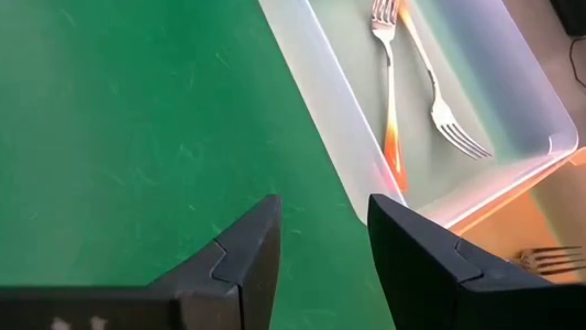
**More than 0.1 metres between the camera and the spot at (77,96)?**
Yes

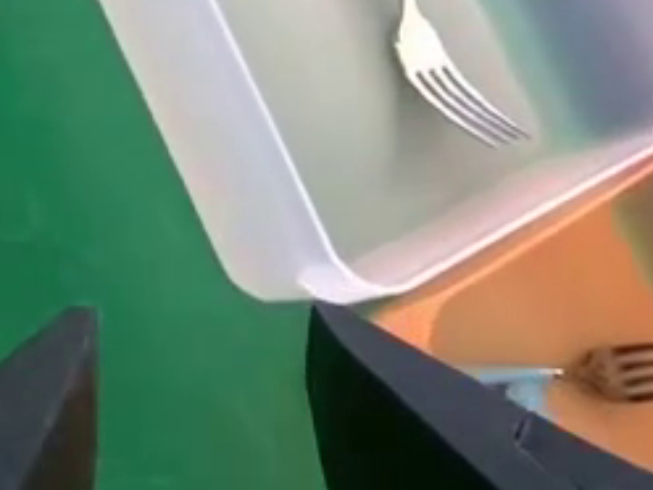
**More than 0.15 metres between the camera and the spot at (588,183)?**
Yes

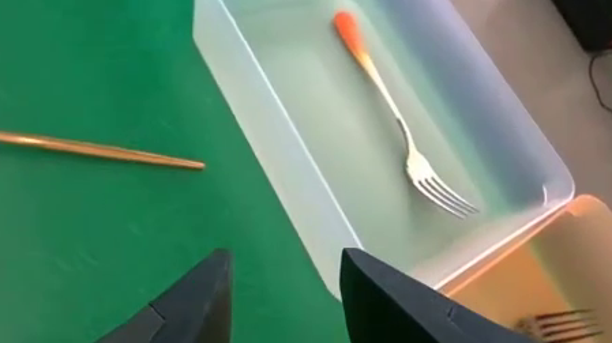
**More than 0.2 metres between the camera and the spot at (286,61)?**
Yes

